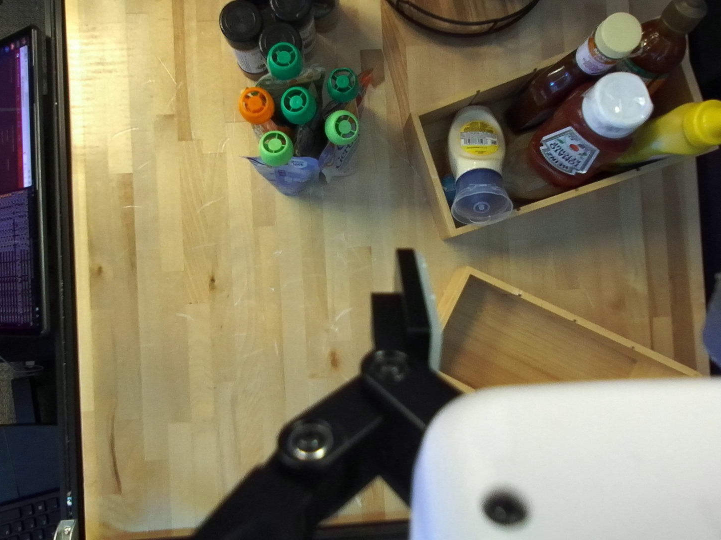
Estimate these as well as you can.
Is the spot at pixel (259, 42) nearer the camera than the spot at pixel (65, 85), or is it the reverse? The spot at pixel (259, 42).
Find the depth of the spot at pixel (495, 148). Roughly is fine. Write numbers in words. Fifty-seven centimetres.
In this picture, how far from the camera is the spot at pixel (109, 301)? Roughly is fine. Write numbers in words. Sixty-three centimetres.
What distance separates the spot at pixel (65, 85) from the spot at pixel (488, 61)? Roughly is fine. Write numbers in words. Fifty-one centimetres.
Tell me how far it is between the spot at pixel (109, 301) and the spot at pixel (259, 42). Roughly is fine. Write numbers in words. Thirty-five centimetres.
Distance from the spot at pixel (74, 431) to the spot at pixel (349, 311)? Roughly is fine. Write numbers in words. Thirty-five centimetres.
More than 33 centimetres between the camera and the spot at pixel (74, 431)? Yes.
